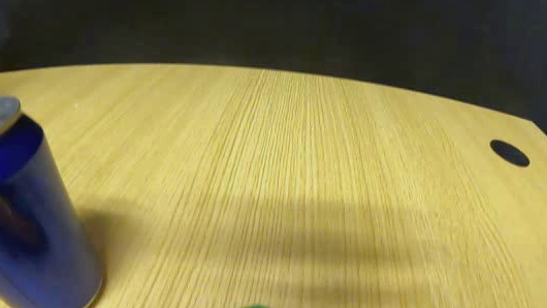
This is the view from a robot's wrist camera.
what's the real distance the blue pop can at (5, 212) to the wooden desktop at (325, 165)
21.3 centimetres

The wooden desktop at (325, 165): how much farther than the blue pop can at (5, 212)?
17.0 centimetres

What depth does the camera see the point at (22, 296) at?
9.8 centimetres

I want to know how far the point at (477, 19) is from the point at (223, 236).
40.6 centimetres

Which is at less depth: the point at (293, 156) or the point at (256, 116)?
The point at (293, 156)

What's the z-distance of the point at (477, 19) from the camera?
32.8 centimetres

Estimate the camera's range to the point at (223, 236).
18.2 centimetres

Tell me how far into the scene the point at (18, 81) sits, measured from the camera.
38.8 centimetres

